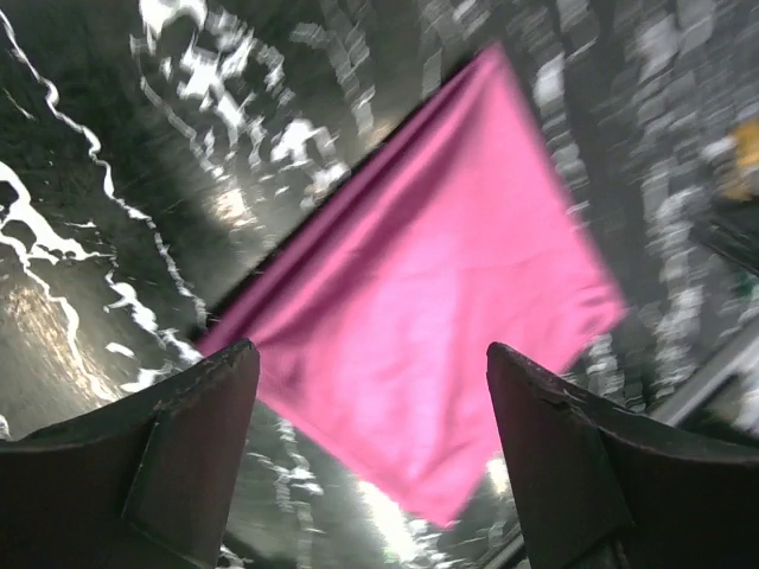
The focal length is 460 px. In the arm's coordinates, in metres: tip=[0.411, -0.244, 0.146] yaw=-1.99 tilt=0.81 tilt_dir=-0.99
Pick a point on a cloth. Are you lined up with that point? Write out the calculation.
Cloth: at (448, 249)
Spot straight below the gripper: (264, 281)
Error right in the image ≈ 0.126 m
Error up in the image ≈ 0.012 m
Image right, in the arm's axes = (cos(yaw), sin(yaw)) = (cos(-1.99), sin(-1.99)) = (-0.407, -0.913)
Image up, in the arm's axes = (-sin(yaw), cos(yaw)) = (0.913, -0.407)
Move = error right × image right + error up × image up = 0.126 × (-0.407, -0.913) + 0.012 × (0.913, -0.407) = (-0.040, -0.120) m
Target = tip + move = (0.411, -0.244) + (-0.040, -0.120) = (0.371, -0.364) m
Distance to move = √((-0.040)² + (-0.120)²) = 0.126 m
Lined up (within 0.02 m)? 0.126 ≥ 0.02, so no
